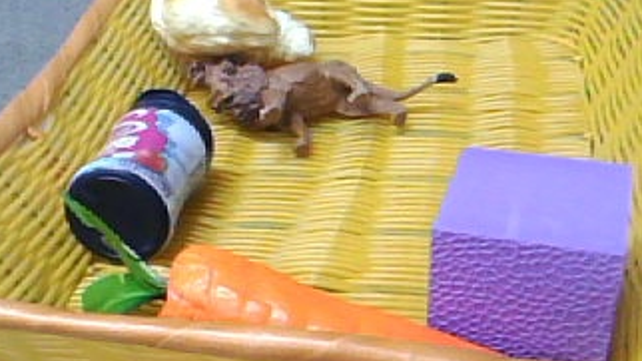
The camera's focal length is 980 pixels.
A tight bounding box around the brown toy animal must grow to also include the textured purple block at x=533, y=228. Which side edge has to be pushed outward, the right or left one?
Answer: Right
Would light from a torch held at the textured purple block at x=533, y=228 have to travel left or right across the picture to reach the brown toy animal?
Answer: Left
Turn this picture through a full turn: is the orange carrot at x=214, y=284 then on the left or right of it?
Answer: Left
Is the orange carrot more or less of a hazard to an arm working on the right side of the view than to one on the left?
Answer: Less
